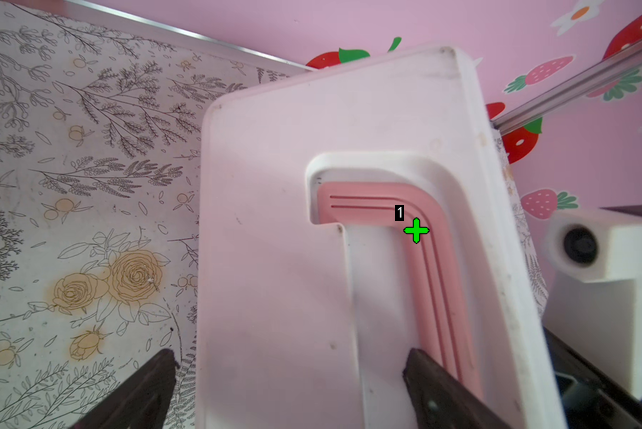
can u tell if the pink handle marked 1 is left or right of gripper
right
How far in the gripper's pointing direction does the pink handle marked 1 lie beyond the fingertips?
0.03 m
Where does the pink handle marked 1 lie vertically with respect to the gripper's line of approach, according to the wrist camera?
up 0.04 m
